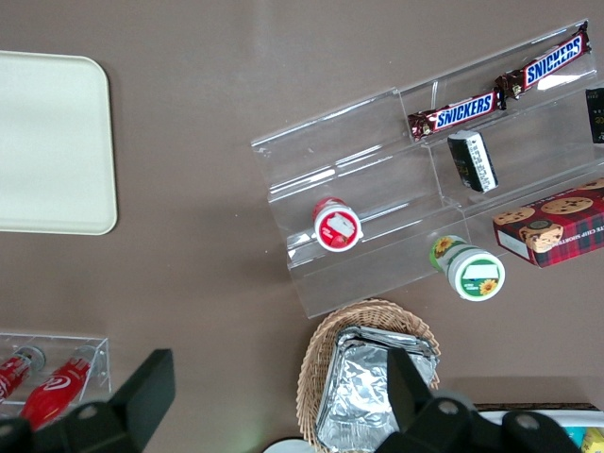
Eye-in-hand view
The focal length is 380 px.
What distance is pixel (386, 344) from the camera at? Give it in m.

about 0.574 meters

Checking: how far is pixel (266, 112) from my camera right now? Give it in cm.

about 54.0 centimeters

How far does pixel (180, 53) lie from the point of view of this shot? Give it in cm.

about 51.7 centimeters

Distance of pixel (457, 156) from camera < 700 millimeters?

yes

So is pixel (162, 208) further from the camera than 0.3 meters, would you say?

yes

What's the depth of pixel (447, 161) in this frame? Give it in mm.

about 562 millimeters

